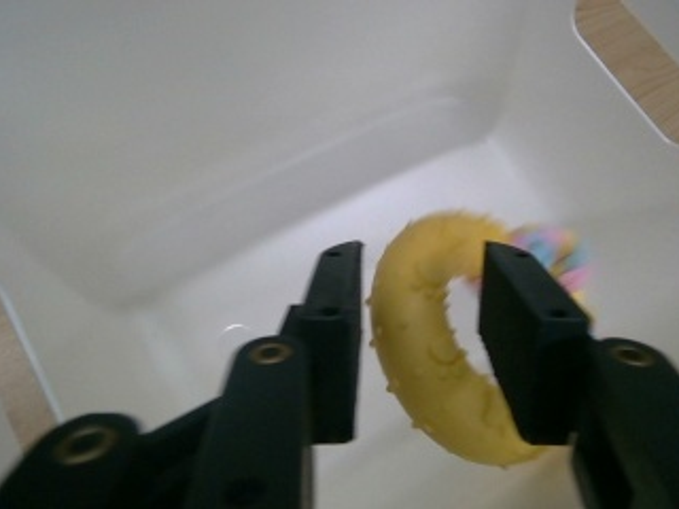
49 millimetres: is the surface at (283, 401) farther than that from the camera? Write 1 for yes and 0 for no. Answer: 1
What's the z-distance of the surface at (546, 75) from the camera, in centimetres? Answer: I'd estimate 23.3 centimetres.
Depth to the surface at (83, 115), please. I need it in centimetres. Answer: Somewhere near 16.7 centimetres.
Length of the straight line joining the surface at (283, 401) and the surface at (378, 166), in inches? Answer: I get 8.6 inches.
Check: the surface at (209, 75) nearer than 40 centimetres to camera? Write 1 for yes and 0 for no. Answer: 1
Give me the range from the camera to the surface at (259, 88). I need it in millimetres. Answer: Roughly 204 millimetres.
